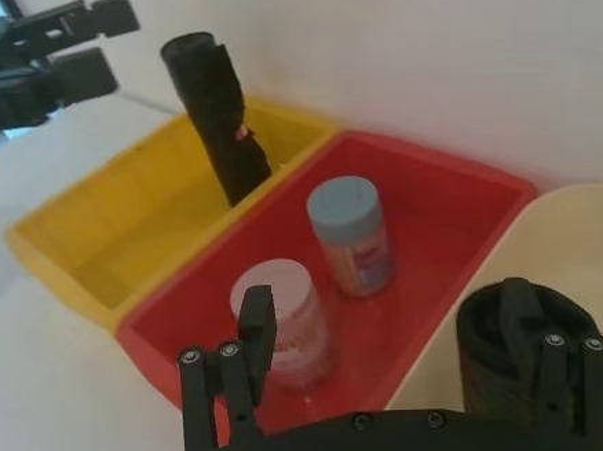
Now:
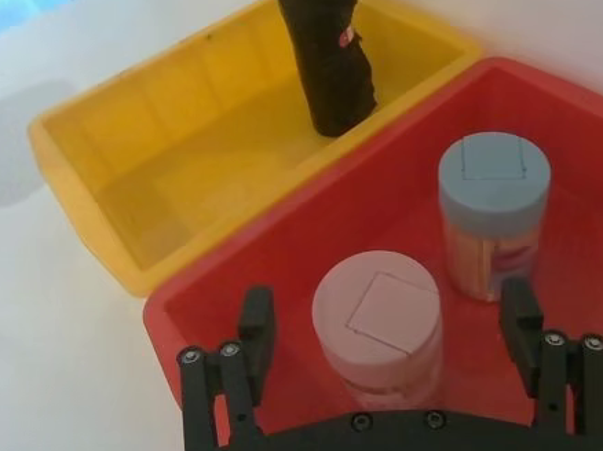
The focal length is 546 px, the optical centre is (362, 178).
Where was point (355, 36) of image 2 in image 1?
[249, 132]
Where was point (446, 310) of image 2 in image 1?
[336, 308]
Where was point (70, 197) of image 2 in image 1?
[48, 274]
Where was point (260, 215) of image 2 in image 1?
[192, 258]
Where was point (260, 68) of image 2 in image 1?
[182, 166]
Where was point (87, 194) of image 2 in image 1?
[60, 269]
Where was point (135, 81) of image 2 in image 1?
[85, 188]
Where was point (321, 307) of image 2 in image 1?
[237, 298]
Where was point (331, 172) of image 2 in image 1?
[238, 223]
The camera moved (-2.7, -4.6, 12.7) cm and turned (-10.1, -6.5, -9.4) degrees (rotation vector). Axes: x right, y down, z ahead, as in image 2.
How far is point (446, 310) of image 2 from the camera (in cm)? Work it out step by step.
Match in image 1: (336, 308)
Lens distortion: small
Without the rotation = (336, 308) rotated by (10.1, 6.5, 9.4) degrees = (385, 209)
Shift in y = 209 − 310 = -101 px
Pixels from centre = 209 − 178 = 31 px
Depth = (focal length × move down − pixels from centre × move ahead) / shift = (546 × (-4.6) − 31 × 12.7) / (-101) = (-2511.6 − 393.7) / (-101) = -2905.3 / (-101) = 28.8 cm
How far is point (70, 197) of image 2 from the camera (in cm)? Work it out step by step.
Match in image 1: (48, 274)
Lens distortion: small
Without the rotation = (48, 274) rotated by (10.1, 6.5, 9.4) degrees = (124, 130)
Shift in y = 130 − 197 = -67 px
Pixels from centre = 130 − 178 = -48 px
Depth = (focal length × move down − pixels from centre × move ahead) / shift = (546 × (-4.6) − (-48) × 12.7) / (-67) = (-2511.6 − (-609.6)) / (-67) = -1902 / (-67) = 28.4 cm
